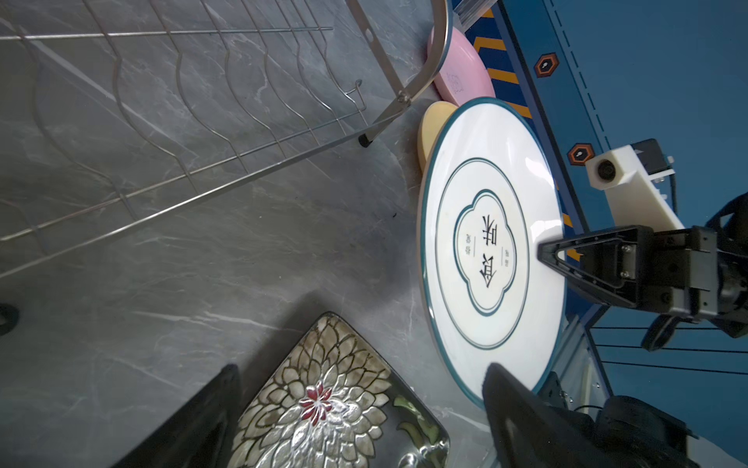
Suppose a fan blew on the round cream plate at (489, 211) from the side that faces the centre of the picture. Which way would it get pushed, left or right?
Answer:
Right.
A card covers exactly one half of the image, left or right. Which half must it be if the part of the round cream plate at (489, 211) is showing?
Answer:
Left.
